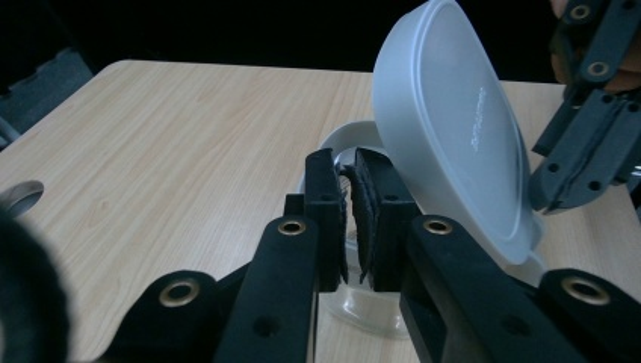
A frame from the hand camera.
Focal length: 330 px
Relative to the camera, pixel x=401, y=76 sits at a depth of 9.3 centimetres.
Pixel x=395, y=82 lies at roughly 9.4 centimetres from the camera.
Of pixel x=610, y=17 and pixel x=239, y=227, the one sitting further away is pixel x=239, y=227.
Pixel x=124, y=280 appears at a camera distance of 24.9 centimetres.
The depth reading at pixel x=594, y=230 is 23.3 centimetres.
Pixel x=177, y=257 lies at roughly 25.6 centimetres from the camera.
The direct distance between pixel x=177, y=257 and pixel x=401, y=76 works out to 23.0 centimetres.
